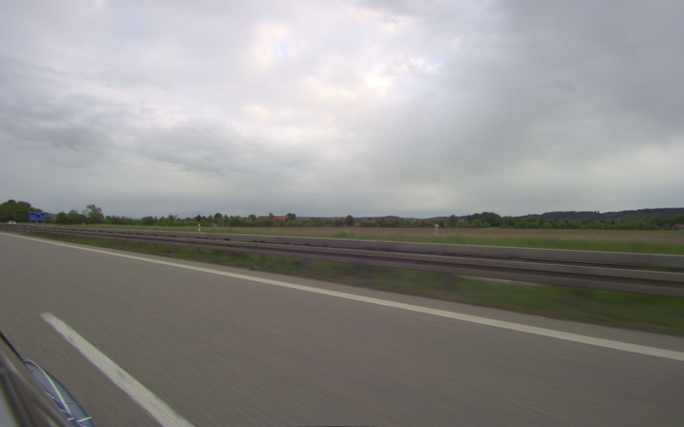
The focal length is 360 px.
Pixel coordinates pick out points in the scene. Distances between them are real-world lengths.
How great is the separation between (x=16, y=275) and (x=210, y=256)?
17.5 ft

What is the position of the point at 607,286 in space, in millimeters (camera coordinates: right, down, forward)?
(3841, 1025, 5041)

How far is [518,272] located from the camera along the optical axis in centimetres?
589

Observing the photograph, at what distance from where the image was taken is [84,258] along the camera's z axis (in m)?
13.8

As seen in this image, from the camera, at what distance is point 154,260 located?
504 inches

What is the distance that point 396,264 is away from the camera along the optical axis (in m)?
7.35

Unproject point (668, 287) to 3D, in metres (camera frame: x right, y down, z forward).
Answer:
(4.34, 0.96, 4.65)

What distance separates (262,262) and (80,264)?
20.9 ft

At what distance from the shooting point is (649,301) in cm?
555

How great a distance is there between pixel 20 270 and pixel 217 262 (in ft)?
18.6

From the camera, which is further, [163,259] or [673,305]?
[163,259]

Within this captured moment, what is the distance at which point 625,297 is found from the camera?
573 centimetres

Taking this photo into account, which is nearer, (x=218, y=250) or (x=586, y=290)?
(x=586, y=290)

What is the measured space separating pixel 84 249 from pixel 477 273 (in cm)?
1934

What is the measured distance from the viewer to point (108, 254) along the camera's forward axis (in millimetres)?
15372

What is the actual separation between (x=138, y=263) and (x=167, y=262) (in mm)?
909

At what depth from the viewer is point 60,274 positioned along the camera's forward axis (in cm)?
981

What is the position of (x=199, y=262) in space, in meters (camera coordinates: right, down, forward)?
(-4.59, 1.62, 11.86)

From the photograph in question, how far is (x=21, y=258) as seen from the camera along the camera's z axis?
14238 mm

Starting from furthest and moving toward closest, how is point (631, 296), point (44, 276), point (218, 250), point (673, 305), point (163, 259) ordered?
point (163, 259) > point (218, 250) > point (44, 276) > point (631, 296) > point (673, 305)

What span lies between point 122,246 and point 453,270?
1821 centimetres

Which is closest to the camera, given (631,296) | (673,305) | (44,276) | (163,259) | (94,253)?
(673,305)
